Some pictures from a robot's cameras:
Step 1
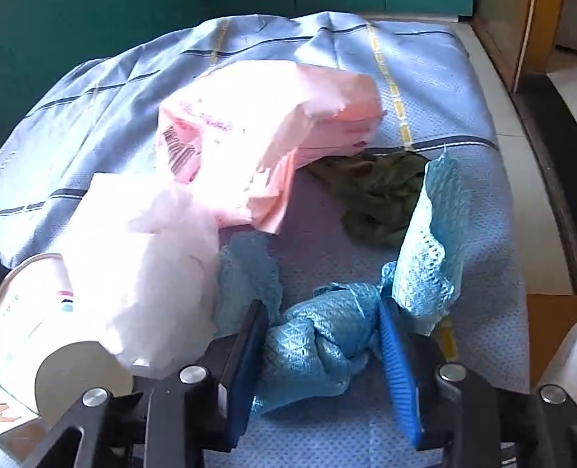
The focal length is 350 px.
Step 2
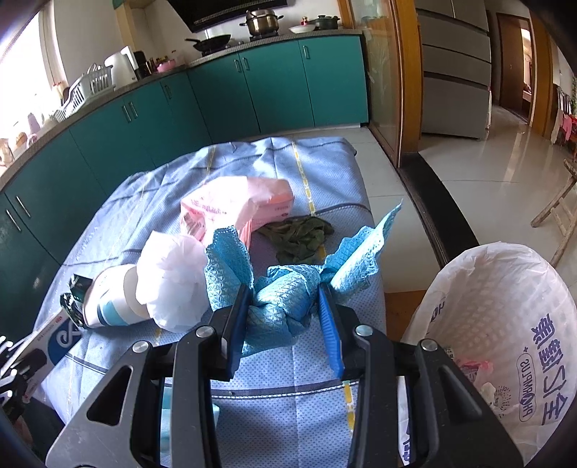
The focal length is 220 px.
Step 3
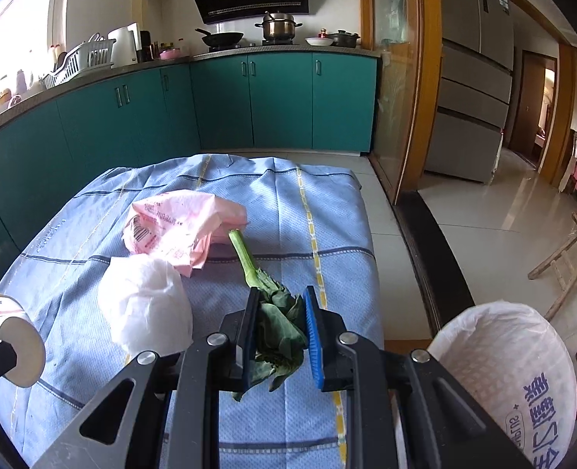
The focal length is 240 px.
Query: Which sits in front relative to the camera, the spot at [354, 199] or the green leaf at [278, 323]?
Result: The green leaf at [278, 323].
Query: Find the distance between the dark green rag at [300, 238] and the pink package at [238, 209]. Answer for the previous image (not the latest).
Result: 5.9 centimeters.
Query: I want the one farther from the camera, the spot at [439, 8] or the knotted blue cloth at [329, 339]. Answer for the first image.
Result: The spot at [439, 8].
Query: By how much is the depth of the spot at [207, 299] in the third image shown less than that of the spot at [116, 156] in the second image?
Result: 55.2 centimeters.
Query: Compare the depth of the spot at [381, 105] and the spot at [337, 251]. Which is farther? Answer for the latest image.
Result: The spot at [381, 105].
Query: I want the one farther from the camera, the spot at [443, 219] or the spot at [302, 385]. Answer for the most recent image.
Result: The spot at [443, 219].
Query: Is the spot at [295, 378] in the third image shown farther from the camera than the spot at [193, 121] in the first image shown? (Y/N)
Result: N.
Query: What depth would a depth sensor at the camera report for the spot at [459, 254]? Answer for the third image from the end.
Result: 10.5 centimeters.
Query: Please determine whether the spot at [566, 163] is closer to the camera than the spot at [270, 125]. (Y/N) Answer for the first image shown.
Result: N.
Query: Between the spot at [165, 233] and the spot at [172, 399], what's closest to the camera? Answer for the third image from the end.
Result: The spot at [172, 399].
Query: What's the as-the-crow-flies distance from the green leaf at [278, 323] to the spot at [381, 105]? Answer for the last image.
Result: 152.5 centimeters.
